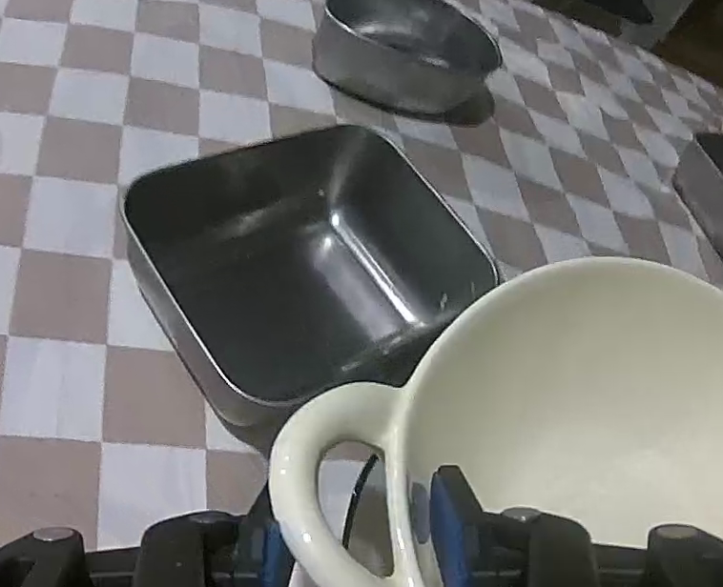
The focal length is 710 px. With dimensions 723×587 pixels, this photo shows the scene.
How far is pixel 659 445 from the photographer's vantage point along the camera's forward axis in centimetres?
19.9

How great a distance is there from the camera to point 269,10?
0.43 meters

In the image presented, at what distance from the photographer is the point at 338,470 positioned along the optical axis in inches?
10.37

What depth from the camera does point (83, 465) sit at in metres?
0.23

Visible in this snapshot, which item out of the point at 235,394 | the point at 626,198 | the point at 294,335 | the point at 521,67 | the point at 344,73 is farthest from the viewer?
the point at 521,67

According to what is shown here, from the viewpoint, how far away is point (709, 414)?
20.1 centimetres

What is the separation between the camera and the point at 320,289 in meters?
0.31

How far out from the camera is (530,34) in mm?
554

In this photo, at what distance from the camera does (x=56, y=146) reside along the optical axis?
30.3cm

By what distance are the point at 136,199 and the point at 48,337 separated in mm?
62

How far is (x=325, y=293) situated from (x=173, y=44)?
0.18 metres

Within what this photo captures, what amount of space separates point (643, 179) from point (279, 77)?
10.76 inches

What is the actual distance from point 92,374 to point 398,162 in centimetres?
16.1

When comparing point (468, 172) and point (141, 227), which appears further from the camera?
point (468, 172)

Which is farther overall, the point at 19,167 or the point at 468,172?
the point at 468,172

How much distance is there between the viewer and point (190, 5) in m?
0.40

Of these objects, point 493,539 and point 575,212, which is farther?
point 575,212

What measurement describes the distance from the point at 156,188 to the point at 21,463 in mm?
113

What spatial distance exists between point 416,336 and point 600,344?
95 mm

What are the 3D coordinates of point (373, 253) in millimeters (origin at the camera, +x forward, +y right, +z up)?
(334, 6, 18)

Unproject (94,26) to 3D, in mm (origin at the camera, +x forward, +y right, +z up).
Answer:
(361, -149, 151)

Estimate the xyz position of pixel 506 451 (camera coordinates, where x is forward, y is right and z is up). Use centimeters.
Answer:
(18.1, 3.8, -4.1)

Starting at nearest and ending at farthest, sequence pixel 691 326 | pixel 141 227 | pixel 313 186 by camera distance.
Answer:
pixel 691 326, pixel 141 227, pixel 313 186
